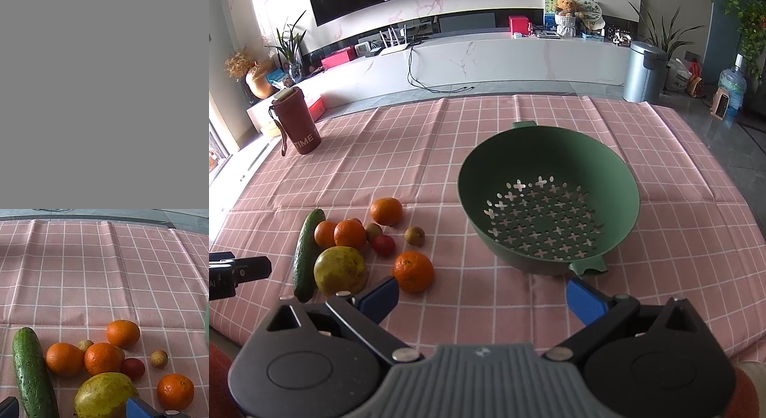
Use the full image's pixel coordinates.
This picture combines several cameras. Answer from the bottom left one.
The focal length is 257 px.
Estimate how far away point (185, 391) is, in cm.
26.6
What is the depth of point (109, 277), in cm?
43.7
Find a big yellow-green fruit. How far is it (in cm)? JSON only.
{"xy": [104, 401], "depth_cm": 23.8}
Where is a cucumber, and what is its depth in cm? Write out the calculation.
Position in the image: (35, 387)
Edges: (19, 391), (51, 381)
Size in the image = √((51 − 19)² + (391 − 381)²) = 34 px
Real size ≈ 3.7 cm
Distance from the camera = focal length × real size / size in the image = 257 × 3.7 / 34 = 28.0 cm
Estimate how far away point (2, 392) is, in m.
0.300
